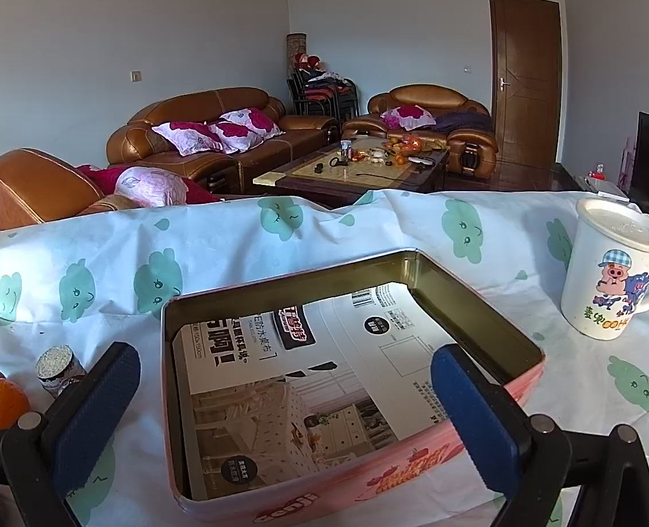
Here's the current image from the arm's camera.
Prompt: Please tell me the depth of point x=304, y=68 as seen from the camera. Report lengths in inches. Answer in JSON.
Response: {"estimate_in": 148.6}

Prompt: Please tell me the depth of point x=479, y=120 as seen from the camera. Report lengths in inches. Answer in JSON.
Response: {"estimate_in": 121.7}

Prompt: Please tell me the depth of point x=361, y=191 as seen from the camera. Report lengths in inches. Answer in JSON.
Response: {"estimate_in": 59.5}

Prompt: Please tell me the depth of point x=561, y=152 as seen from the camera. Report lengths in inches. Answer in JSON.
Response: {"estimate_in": 135.6}

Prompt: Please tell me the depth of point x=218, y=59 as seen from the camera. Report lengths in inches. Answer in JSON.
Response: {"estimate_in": 117.9}

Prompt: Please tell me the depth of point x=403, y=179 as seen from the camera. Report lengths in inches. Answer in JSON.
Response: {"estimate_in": 64.8}

